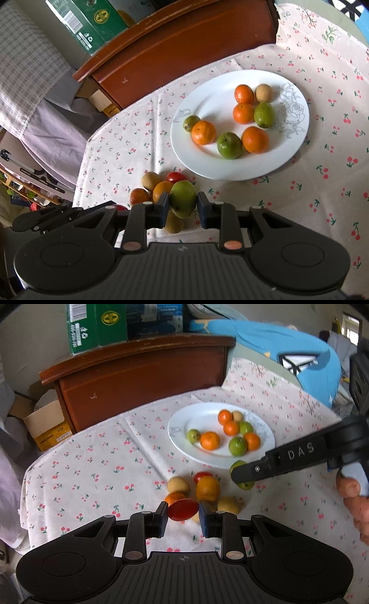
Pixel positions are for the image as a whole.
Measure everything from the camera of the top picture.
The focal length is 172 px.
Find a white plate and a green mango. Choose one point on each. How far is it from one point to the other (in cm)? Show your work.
White plate: pixel (214, 97), depth ~ 27.5 cm
Green mango: pixel (183, 202), depth ~ 13.2 cm
Gap in the image plane ~ 14.5 cm
Depth gap = 27.5 - 13.2 = 14.3 cm
Distance = sqrt(gap in the image plane**2 + depth gap**2) = sqrt(14.5**2 + 14.3**2) = 20.4 cm
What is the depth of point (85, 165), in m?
0.381
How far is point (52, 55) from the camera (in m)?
0.423
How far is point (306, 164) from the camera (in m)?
0.153
